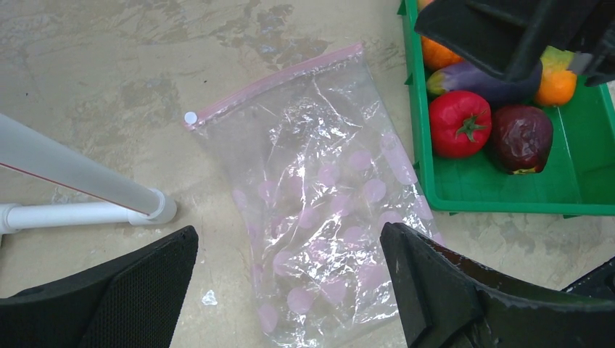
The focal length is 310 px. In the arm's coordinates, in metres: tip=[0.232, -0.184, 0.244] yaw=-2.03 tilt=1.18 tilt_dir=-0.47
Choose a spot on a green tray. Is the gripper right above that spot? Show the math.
Green tray: at (571, 190)
Going straight down, the gripper lands at: (297, 262)
Error right in the picture ≈ 0.361 m
Error up in the picture ≈ 0.096 m
Picture right, in the arm's axes = (cos(yaw), sin(yaw)) = (cos(-2.03), sin(-2.03)) = (-0.443, -0.896)
Picture up, in the arm's axes = (-sin(yaw), cos(yaw)) = (0.896, -0.443)
Move = error right · picture right + error up · picture up = 0.361 · (-0.443, -0.896) + 0.096 · (0.896, -0.443) = (-0.074, -0.366) m
Goal = tip + move = (0.232, -0.184) + (-0.074, -0.366) = (0.158, -0.550) m
Distance to move = √((-0.074)² + (-0.366)²) = 0.373 m
Lined up (within 0.02 m)? 0.373 ≥ 0.02, so no
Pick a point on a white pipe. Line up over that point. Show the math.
White pipe: at (32, 155)
Going straight down, the gripper lands at: (297, 262)
Error right in the picture ≈ -0.150 m
Error up in the picture ≈ 0.042 m
Picture right, in the arm's axes = (cos(yaw), sin(yaw)) = (cos(-2.03), sin(-2.03)) = (-0.443, -0.896)
Picture up, in the arm's axes = (-sin(yaw), cos(yaw)) = (0.896, -0.443)
Move = error right · picture right + error up · picture up = -0.150 · (-0.443, -0.896) + 0.042 · (0.896, -0.443) = (0.104, 0.116) m
Goal = tip + move = (0.232, -0.184) + (0.104, 0.116) = (0.336, -0.068) m
Distance to move = √(0.104² + 0.116²) = 0.156 m
Lined up already (within 0.02 m)? 0.156 ≥ 0.02, so no
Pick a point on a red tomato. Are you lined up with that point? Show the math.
Red tomato: at (460, 110)
Going straight down, the gripper lands at: (297, 262)
Error right in the picture ≈ 0.182 m
Error up in the picture ≈ 0.166 m
Picture right, in the arm's axes = (cos(yaw), sin(yaw)) = (cos(-2.03), sin(-2.03)) = (-0.443, -0.896)
Picture up, in the arm's axes = (-sin(yaw), cos(yaw)) = (0.896, -0.443)
Move = error right · picture right + error up · picture up = 0.182 · (-0.443, -0.896) + 0.166 · (0.896, -0.443) = (0.068, -0.237) m
Goal = tip + move = (0.232, -0.184) + (0.068, -0.237) = (0.300, -0.421) m
Distance to move = √(0.068² + (-0.237)²) = 0.247 m
Lined up (within 0.02 m)? 0.247 ≥ 0.02, so no
